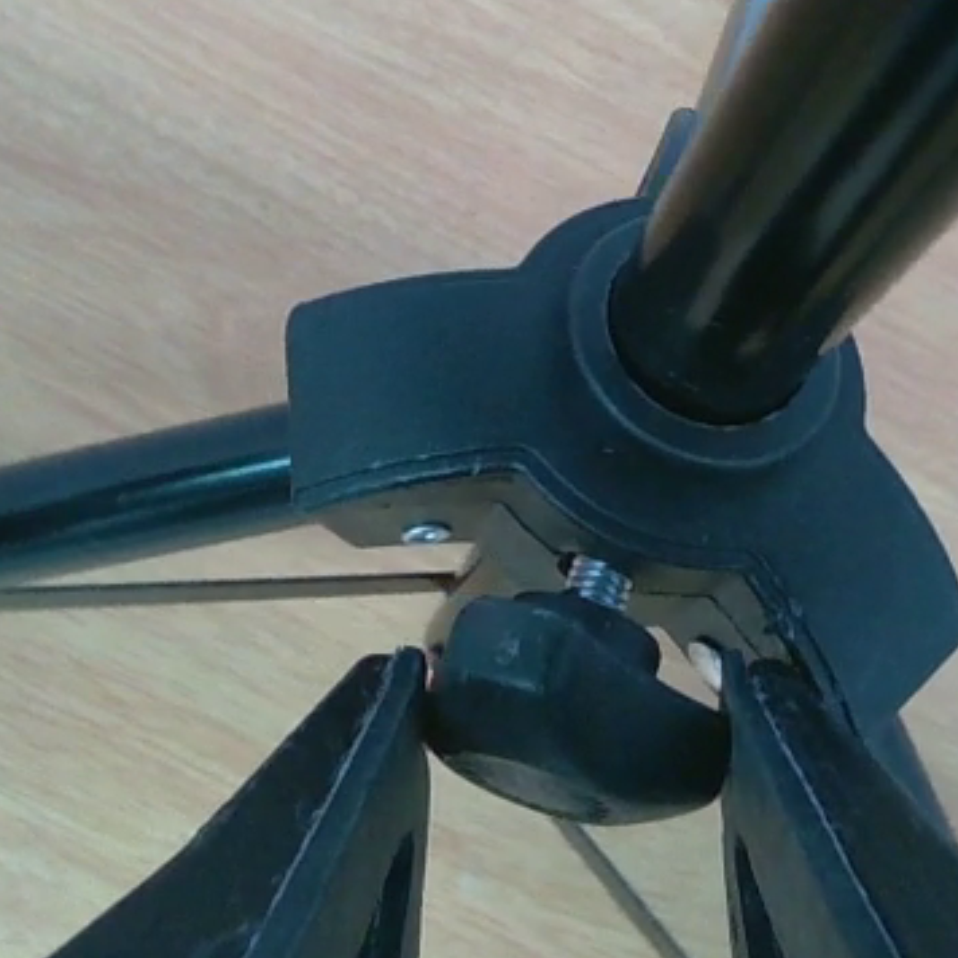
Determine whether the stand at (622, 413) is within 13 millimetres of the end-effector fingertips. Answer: No.
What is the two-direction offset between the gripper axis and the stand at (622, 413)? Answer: Right: 4 millimetres and up: 27 millimetres.
